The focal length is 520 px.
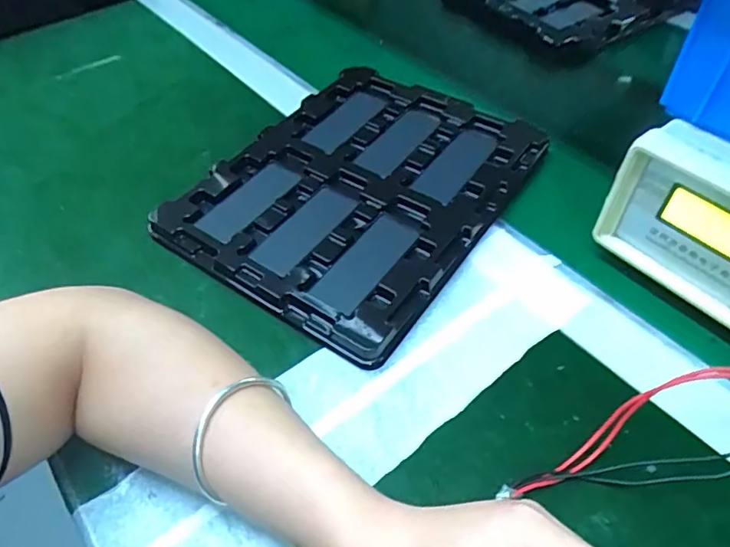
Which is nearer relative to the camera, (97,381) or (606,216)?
(97,381)

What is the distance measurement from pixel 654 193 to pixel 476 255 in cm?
12.5

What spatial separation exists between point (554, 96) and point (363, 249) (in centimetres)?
42.8

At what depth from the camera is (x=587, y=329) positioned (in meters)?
0.357

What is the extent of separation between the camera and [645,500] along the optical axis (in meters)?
0.280

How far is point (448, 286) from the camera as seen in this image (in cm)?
38.2

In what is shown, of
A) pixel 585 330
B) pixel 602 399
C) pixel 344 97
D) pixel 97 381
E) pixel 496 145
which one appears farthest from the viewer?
pixel 344 97

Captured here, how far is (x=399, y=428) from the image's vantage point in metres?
0.312

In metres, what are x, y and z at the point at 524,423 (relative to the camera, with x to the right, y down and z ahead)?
(0.096, 0.090, 0.314)

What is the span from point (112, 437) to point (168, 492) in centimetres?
4.6

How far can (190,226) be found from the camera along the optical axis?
405 millimetres

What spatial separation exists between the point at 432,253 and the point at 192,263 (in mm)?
182

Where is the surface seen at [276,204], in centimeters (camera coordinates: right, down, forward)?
(-7.2, -5.6, 42.3)

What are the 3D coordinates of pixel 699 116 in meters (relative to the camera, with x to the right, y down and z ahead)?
(0.207, -0.097, 0.323)

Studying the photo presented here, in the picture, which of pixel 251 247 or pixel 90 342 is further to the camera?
pixel 251 247

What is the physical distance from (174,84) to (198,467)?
0.600m

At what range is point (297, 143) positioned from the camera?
0.472 metres

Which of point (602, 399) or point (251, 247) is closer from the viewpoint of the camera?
point (602, 399)

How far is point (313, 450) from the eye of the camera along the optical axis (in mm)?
256

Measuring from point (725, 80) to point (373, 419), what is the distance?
0.286m

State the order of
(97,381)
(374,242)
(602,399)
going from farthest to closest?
(374,242), (602,399), (97,381)

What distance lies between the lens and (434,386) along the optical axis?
0.328m

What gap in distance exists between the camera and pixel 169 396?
0.259m
